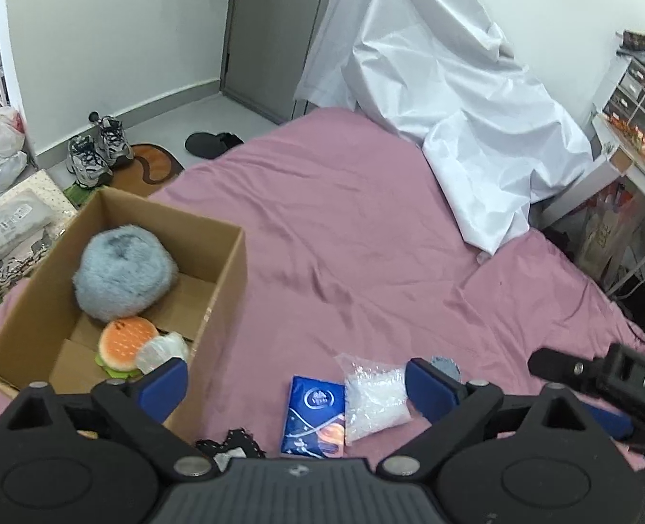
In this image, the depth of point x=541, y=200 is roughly 0.673 m.
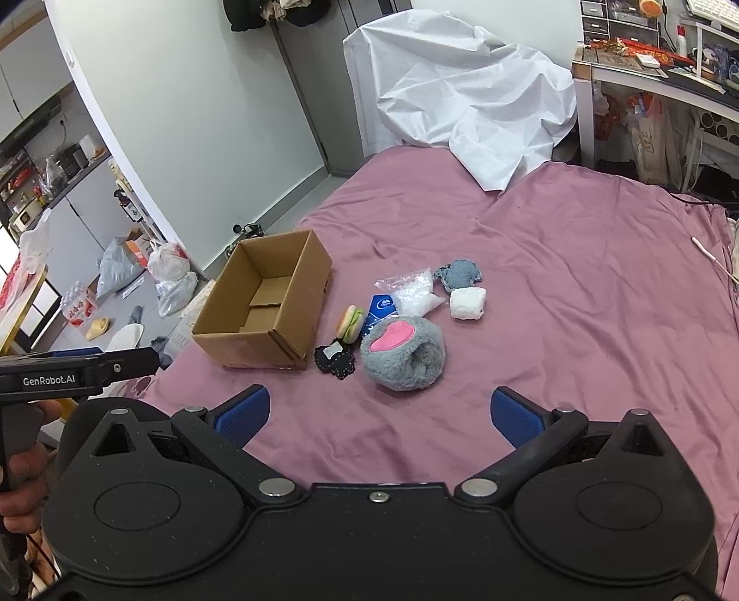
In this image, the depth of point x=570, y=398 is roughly 0.322 m.
